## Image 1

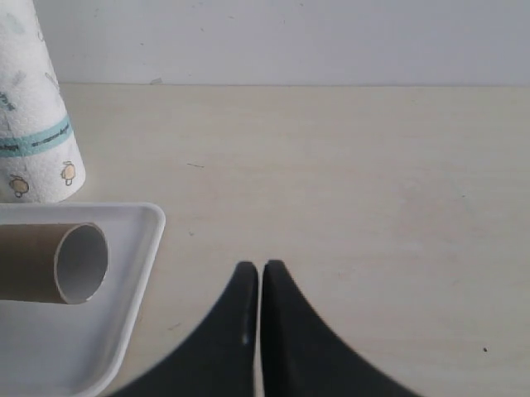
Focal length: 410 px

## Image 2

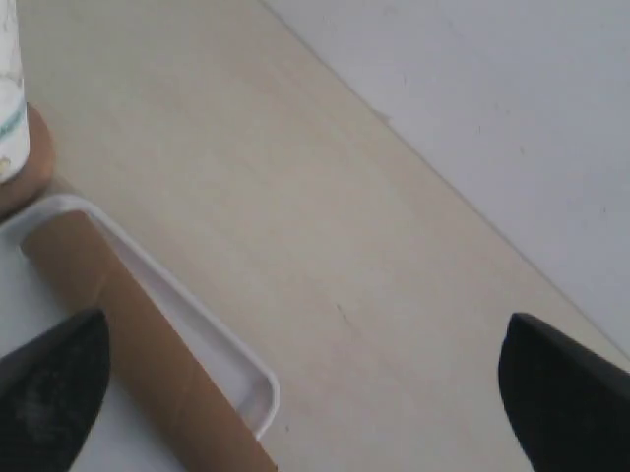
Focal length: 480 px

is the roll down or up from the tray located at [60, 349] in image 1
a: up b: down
a
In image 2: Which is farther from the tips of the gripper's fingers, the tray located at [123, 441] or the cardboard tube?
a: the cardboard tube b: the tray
b
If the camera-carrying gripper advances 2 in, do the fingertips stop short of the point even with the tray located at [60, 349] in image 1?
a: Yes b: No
a
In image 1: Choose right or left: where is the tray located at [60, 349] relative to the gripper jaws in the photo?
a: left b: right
a
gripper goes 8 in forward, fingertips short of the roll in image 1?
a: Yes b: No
a
